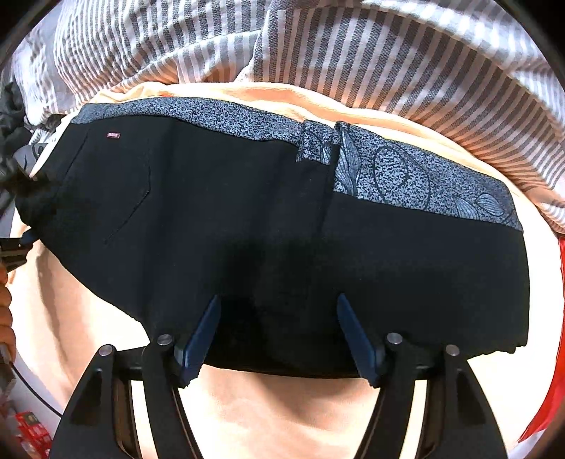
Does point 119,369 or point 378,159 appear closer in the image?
point 119,369

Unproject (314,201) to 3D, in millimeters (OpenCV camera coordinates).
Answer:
(23, -26, 135)

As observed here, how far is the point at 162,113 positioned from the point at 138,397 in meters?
0.246

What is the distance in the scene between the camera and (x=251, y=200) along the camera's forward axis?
139 mm

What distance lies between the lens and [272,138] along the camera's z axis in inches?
5.88

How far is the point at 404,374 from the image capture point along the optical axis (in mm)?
52

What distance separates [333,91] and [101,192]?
0.228 m

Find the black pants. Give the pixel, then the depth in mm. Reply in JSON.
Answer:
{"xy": [247, 226], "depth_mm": 134}

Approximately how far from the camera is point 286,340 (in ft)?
0.390

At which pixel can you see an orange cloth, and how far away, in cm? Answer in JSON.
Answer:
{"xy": [282, 417], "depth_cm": 12.0}

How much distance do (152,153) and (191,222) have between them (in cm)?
7.4

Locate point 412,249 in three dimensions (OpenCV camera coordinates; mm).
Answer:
(89, 5, 126)

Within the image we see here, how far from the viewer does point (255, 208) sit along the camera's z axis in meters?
0.137

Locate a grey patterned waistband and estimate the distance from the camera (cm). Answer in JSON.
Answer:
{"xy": [388, 173], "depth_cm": 13.4}

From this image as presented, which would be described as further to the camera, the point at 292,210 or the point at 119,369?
the point at 292,210

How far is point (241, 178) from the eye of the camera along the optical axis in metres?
0.143

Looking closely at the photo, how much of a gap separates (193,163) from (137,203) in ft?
0.178

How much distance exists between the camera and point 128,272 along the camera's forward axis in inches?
5.23

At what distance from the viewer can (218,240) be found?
0.435ft

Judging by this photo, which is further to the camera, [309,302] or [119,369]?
[309,302]
